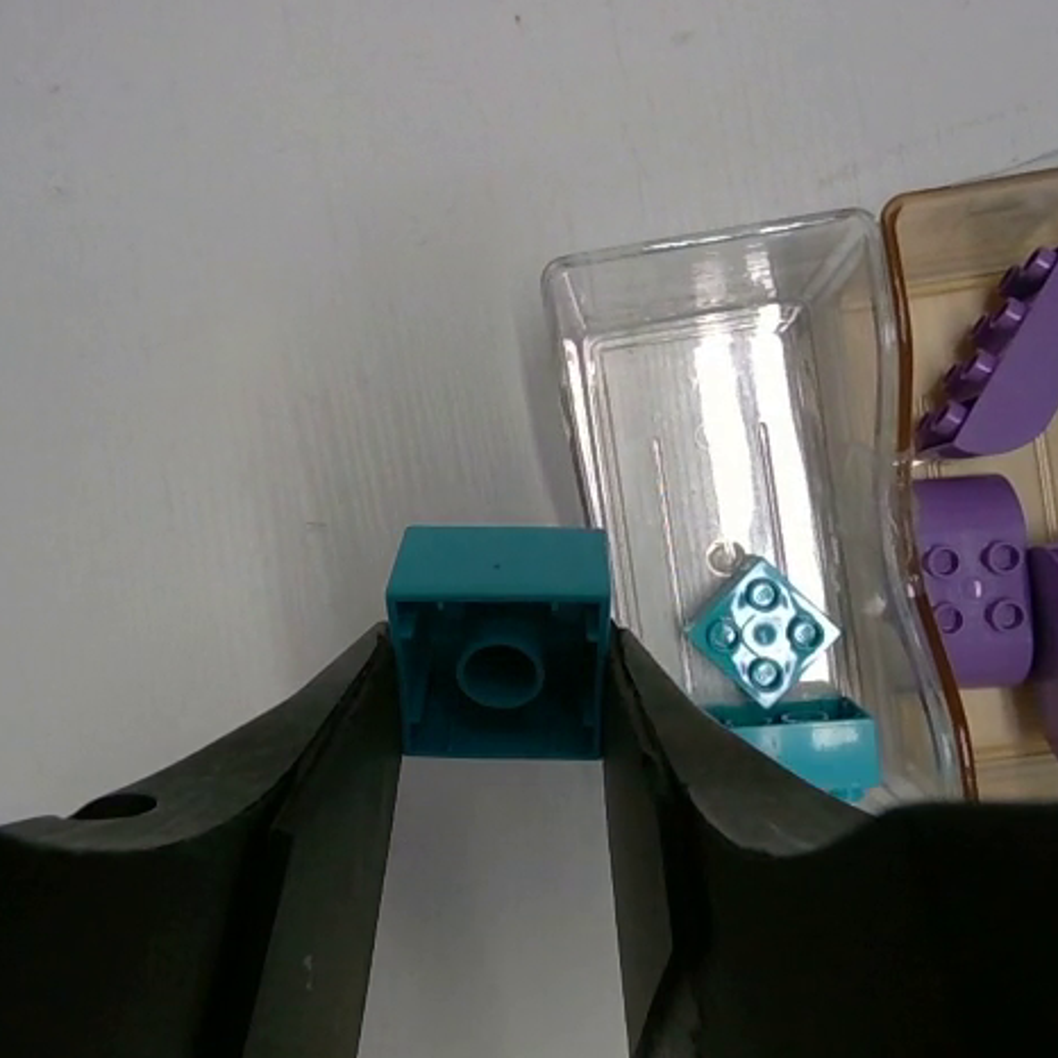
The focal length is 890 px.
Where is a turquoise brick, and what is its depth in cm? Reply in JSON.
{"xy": [496, 605], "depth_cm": 13.2}
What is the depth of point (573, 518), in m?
0.28
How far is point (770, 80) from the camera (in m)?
0.27
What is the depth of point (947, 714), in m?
0.21
